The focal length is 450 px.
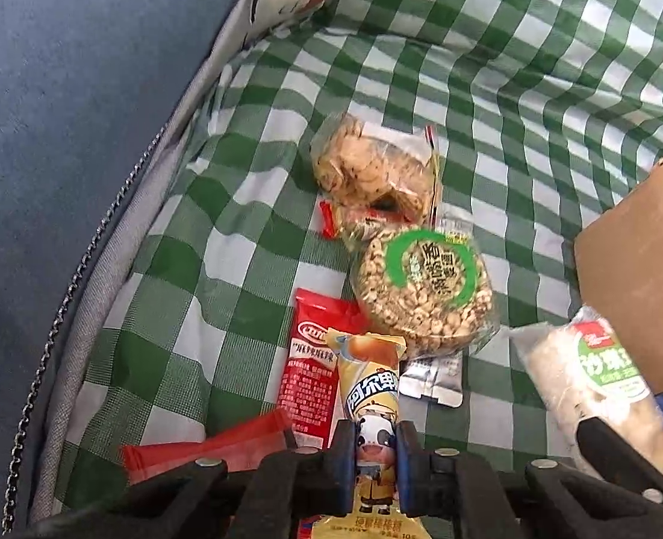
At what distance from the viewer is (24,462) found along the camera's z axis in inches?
5.77

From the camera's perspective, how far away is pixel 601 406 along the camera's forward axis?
149 millimetres

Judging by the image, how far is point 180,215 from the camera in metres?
0.24

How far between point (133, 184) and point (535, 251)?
0.999 ft

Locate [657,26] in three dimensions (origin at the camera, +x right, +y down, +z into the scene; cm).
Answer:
(36.5, -30.4, 36.2)

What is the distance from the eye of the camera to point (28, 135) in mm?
129

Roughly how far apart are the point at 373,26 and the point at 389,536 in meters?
0.48

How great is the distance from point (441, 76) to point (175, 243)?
35.9 cm

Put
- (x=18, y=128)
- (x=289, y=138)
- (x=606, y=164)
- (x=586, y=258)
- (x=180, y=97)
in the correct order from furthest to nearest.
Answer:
1. (x=606, y=164)
2. (x=586, y=258)
3. (x=289, y=138)
4. (x=180, y=97)
5. (x=18, y=128)

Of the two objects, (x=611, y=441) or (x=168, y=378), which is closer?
(x=611, y=441)

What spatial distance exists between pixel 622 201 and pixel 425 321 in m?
0.22

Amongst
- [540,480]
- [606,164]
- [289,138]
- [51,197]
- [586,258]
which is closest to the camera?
[540,480]

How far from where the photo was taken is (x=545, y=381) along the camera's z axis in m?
0.17

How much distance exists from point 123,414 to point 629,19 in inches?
23.05

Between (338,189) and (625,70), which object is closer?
(338,189)

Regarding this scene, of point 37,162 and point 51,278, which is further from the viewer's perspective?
point 51,278

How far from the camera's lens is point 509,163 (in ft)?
1.29

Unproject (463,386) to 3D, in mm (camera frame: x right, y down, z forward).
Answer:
(80, 70, 258)

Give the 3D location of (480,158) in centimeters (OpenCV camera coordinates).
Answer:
(13.2, -10.3, 38.0)

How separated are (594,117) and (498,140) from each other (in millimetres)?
174

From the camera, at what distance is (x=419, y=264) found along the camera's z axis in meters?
0.25

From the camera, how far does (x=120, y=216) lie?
9.29 inches

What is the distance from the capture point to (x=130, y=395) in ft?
0.59
